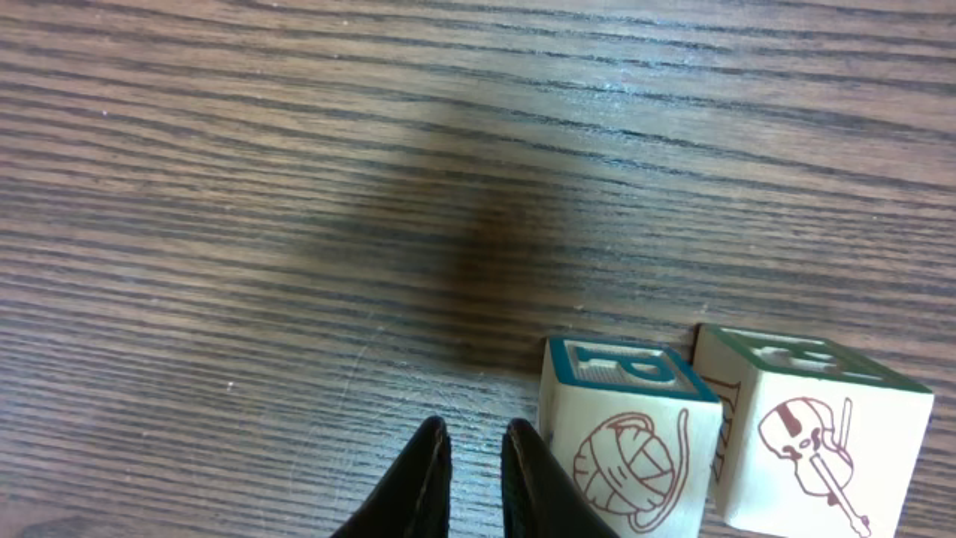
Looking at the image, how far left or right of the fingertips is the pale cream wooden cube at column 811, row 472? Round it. 6 centimeters to the right to line up with the pale cream wooden cube at column 811, row 472.
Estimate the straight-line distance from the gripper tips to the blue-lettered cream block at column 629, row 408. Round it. About 3 centimeters from the blue-lettered cream block at column 629, row 408.
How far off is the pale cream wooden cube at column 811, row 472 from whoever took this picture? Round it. It's about 8 centimeters away.
